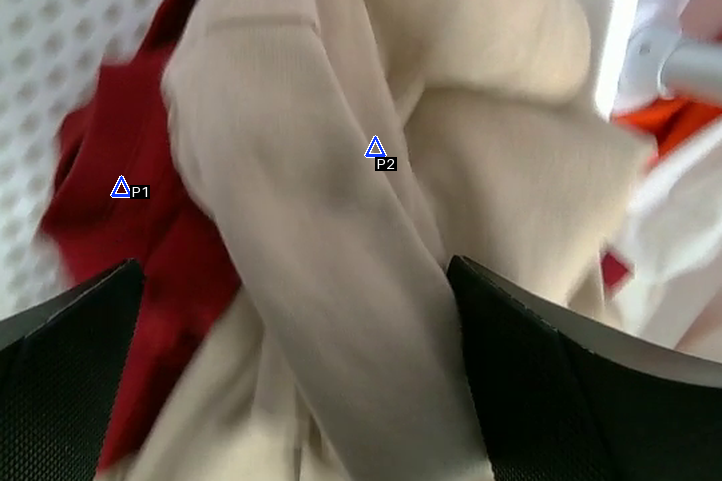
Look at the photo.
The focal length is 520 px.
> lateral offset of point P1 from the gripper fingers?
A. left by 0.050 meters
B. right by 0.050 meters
A
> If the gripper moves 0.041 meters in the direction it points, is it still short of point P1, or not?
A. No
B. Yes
A
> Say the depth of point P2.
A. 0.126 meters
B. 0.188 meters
A
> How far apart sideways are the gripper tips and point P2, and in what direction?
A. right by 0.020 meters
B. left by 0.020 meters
A
